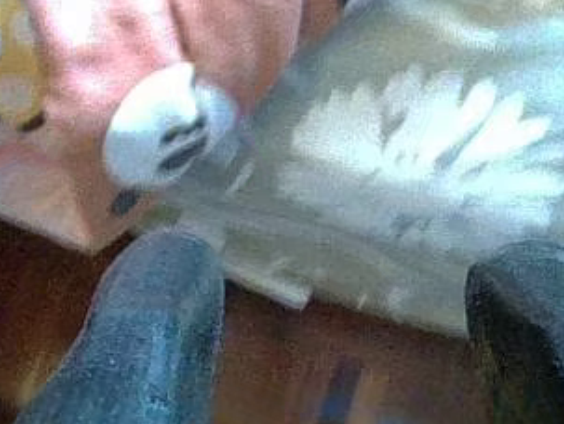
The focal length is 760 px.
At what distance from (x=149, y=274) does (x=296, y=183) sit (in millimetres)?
223

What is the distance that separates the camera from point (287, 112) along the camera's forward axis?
288 mm

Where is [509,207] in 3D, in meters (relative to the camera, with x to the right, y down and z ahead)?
(0.089, -0.002, 0.291)

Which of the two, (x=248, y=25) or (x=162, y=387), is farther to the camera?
(x=248, y=25)

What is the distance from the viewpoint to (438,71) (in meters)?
0.280

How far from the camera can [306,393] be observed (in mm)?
675

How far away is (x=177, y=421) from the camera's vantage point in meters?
0.065

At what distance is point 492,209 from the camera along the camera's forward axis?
29.3 cm

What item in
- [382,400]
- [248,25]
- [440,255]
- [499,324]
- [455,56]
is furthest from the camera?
[382,400]

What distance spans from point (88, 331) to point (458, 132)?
9.17 inches

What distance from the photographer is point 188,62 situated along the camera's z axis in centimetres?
24.6

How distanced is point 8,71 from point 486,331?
19.6cm

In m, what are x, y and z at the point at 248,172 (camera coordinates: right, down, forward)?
(-0.013, -0.016, 0.306)

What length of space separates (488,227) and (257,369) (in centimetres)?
41.9

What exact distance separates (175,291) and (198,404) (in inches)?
0.49

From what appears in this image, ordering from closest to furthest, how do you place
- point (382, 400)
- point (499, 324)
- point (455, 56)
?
point (499, 324), point (455, 56), point (382, 400)

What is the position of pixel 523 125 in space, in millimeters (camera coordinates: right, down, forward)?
(92, -32, 283)

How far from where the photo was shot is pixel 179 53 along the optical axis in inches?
9.59

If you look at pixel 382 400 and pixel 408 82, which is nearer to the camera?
pixel 408 82

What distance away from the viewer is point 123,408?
0.062 m

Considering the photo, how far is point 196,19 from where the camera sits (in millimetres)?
239

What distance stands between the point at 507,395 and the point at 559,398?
19 millimetres

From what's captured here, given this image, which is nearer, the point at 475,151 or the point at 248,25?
the point at 248,25
